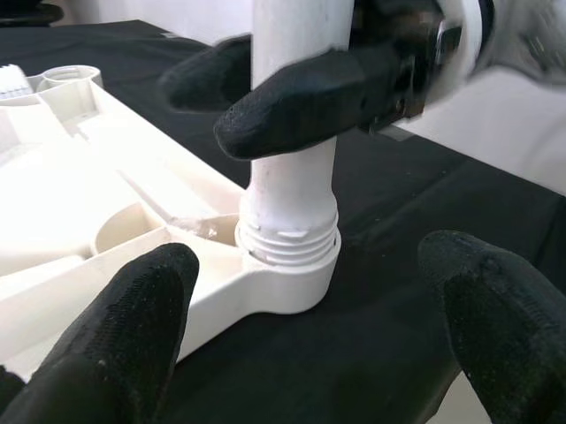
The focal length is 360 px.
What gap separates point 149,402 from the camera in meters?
0.066

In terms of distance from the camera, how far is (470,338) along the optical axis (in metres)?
0.077

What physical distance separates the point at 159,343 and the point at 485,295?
66mm

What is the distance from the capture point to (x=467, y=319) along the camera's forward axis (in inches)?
3.06

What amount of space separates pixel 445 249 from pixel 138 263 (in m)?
0.073

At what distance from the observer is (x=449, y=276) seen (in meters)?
0.081

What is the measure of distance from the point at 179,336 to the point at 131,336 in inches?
0.86

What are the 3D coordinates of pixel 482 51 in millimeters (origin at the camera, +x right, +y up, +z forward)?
(82, 67, 150)

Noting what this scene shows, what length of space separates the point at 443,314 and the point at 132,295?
0.071m

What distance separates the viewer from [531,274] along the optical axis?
70mm

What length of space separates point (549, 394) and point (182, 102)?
5.28 inches

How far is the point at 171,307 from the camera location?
3.03 inches

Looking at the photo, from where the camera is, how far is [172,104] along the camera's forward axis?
14.0cm

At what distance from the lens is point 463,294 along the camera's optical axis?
78mm

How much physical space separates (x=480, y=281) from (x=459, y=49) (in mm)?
97

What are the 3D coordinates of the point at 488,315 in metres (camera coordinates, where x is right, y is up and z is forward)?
(0.041, -0.021, 0.072)

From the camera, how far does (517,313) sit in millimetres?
65

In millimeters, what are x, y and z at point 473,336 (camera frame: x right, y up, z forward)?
(40, -27, 76)
